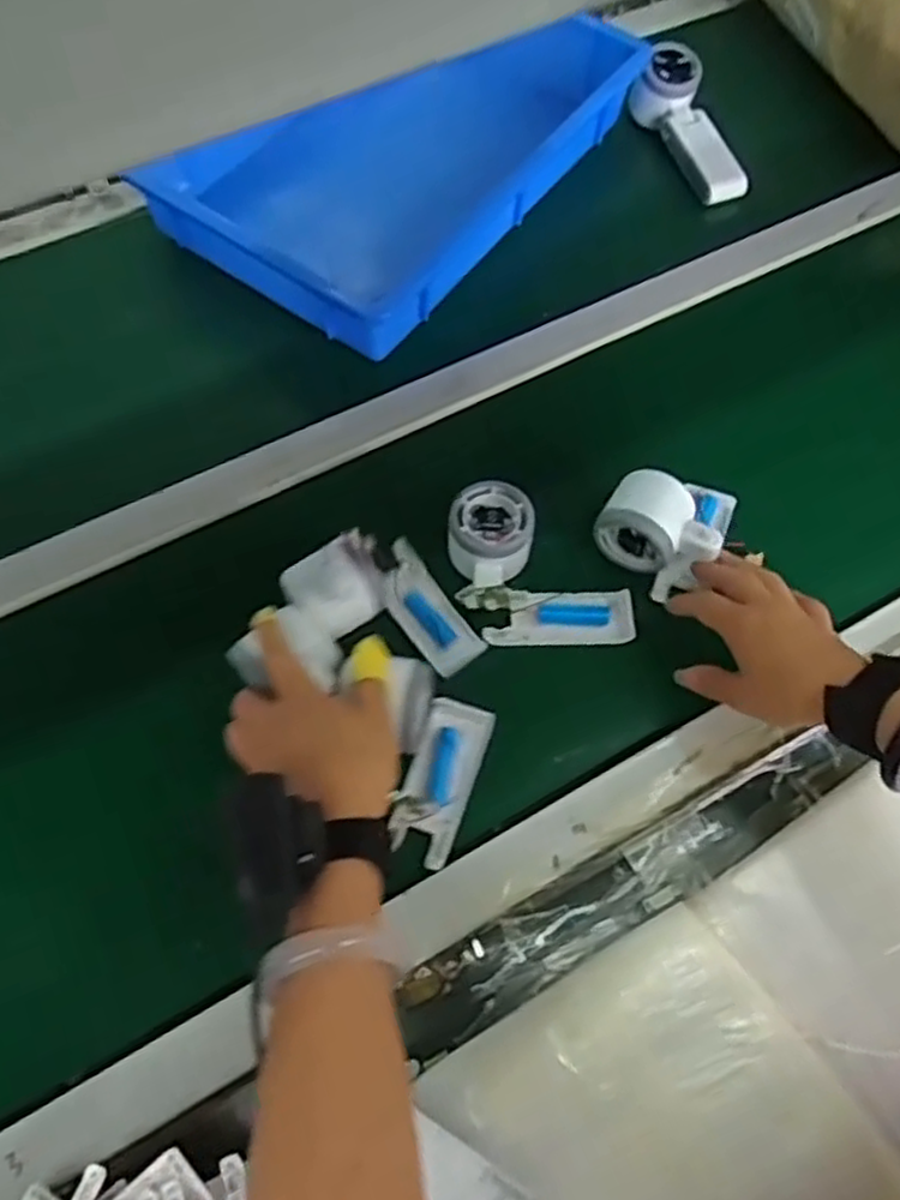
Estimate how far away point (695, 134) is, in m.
0.757
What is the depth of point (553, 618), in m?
0.548
